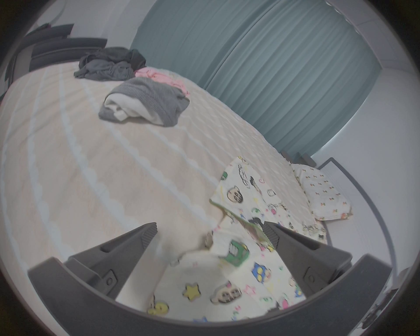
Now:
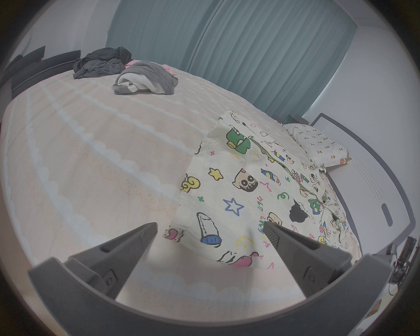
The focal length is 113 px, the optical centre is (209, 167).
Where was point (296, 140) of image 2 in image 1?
[301, 185]
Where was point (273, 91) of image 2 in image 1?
[287, 126]
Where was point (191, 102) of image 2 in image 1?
[194, 144]
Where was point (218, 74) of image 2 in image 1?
[236, 98]
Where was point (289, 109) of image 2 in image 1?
[300, 147]
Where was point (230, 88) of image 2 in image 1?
[245, 114]
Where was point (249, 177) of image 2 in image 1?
[234, 288]
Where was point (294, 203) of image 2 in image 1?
[275, 306]
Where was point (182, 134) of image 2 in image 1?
[161, 222]
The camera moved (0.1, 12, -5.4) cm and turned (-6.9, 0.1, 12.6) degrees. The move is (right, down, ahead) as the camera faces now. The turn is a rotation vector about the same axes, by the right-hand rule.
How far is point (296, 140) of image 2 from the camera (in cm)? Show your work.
Same point in image 1: (301, 185)
Lens distortion: too large to triangulate
Depth ≈ 82.9 cm
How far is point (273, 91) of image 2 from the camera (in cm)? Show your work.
Same point in image 1: (287, 126)
Lens distortion: too large to triangulate
Depth ≈ 115.9 cm
